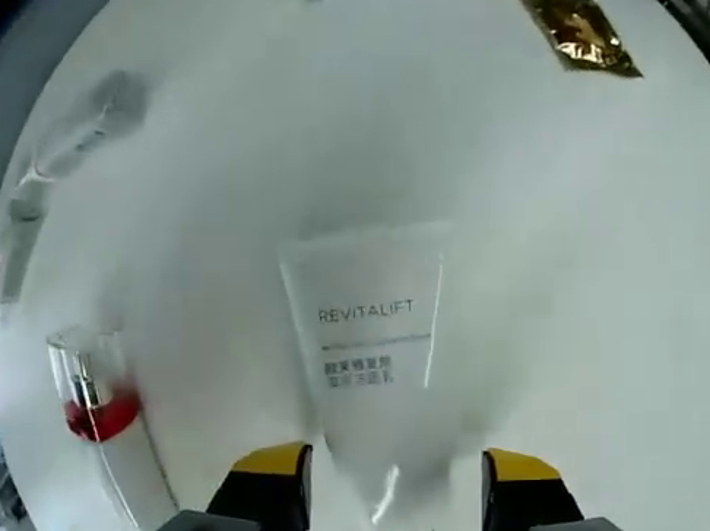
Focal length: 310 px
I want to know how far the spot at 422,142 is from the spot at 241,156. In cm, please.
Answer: 7.1 cm
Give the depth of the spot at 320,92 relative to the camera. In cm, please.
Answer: 11.1 cm
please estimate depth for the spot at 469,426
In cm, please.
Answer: 11.2 cm
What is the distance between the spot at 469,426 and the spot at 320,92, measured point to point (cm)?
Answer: 15.2 cm
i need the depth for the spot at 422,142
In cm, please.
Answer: 10.9 cm
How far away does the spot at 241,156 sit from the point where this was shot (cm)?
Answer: 11.5 cm
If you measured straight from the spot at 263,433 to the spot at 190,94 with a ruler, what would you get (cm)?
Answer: 16.2 cm
